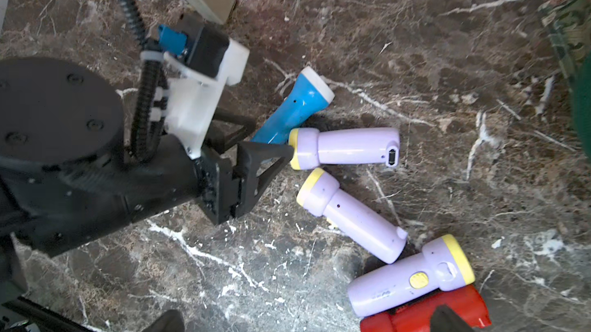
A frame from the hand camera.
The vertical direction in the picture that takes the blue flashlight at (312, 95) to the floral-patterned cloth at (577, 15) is up.
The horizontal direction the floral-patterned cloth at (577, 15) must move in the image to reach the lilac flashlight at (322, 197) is left.
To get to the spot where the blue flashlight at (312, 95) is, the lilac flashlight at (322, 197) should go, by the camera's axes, 1.1 centimetres to the left, 10.4 centimetres up and 1.3 centimetres forward.
